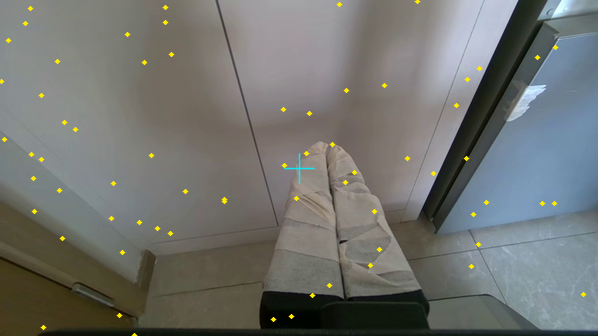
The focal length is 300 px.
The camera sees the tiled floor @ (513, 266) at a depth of 105 cm.
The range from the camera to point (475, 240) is 112 cm.
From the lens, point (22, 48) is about 49 cm away.
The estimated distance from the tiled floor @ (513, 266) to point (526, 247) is 10 cm.
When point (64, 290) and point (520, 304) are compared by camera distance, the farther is point (520, 304).
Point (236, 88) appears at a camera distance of 61 cm.
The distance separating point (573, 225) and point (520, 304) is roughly 40 cm.
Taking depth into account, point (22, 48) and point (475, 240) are 133 cm apart.
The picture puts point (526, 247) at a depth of 109 cm.
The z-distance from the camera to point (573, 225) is 112 cm.
